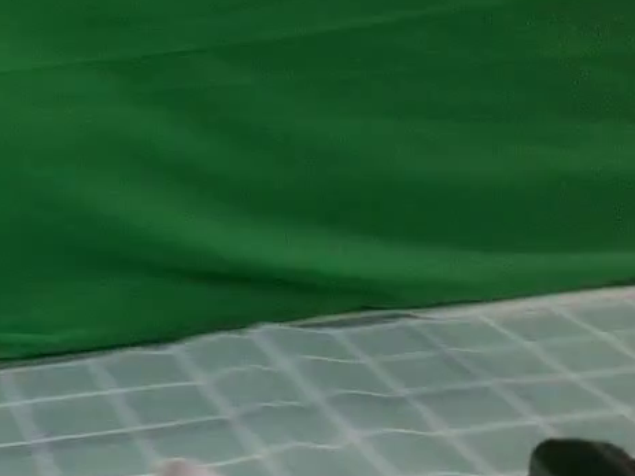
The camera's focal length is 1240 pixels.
(1) Quick one: depth of pixel (505, 111)?
Solution: 73.5 cm
(2) Is pixel (220, 98) more than 100 cm from where the picture was taken? Return a boolean.
Solution: false
(3) Compute the depth of pixel (247, 126) in camera coordinates.
Solution: 66.8 cm
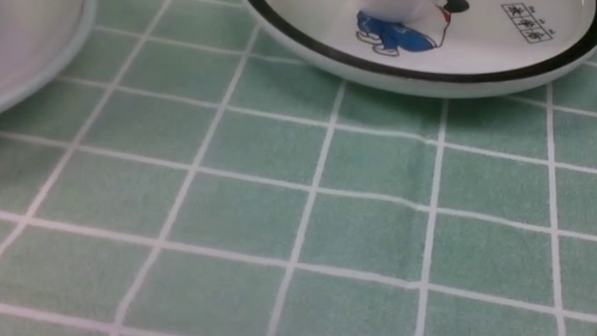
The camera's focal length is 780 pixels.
(4) Quick one: depth of pixel (97, 212)?
Solution: 29.9 cm
(5) Is pixel (33, 183) more than 21 cm from where the picture was taken? Return a boolean.
Solution: true
(6) Compute the depth of pixel (110, 277) in camera coordinates.
Solution: 27.7 cm
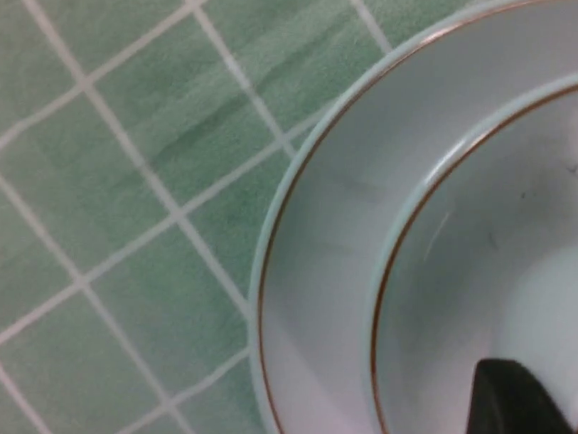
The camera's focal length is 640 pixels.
(7) Quick one: depth of pixel (158, 299)?
Solution: 20.2 cm
(8) Is pixel (387, 282) more than 10 cm from where the picture was taken? Return a boolean.
Solution: true
(9) Compute the depth of pixel (132, 267) in camera coordinates.
Solution: 20.2 cm
